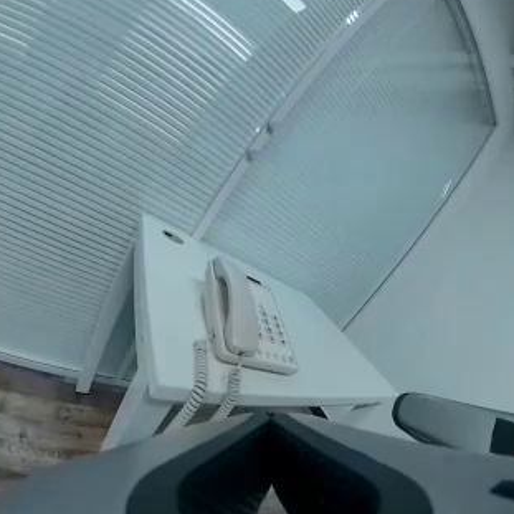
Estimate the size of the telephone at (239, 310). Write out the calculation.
Physical span ≈ 18.6 cm
Edge pixels: (222, 259), (258, 367)
Span in the image = √((258 - 222)² + (367 - 259)²) = 114 px
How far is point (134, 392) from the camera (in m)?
0.291
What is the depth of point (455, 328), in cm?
108.4
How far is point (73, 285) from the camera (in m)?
0.697
